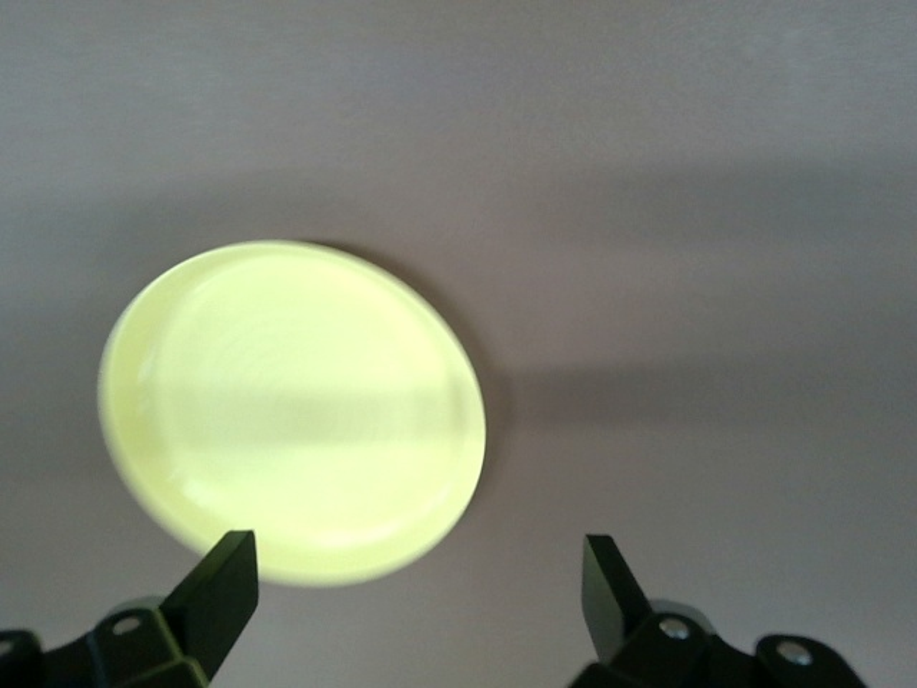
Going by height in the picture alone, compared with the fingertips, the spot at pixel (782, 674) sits lower.
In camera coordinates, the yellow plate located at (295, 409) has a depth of 28.1 centimetres.
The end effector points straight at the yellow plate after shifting 7.2 centimetres to the left and 1.4 centimetres up.
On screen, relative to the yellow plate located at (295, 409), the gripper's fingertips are lower.
